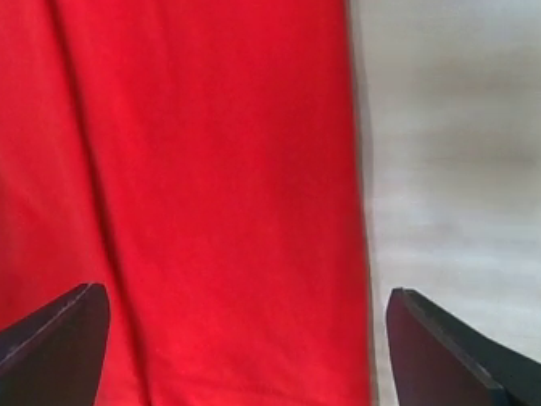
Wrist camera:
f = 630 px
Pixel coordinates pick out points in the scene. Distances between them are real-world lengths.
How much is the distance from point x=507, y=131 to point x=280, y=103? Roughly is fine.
7cm.

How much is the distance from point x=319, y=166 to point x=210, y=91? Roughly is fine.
5cm.

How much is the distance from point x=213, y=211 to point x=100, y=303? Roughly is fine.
11cm.

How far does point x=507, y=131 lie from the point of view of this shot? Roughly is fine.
19cm.

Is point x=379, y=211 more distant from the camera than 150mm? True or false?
True.

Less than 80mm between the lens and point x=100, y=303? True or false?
False.

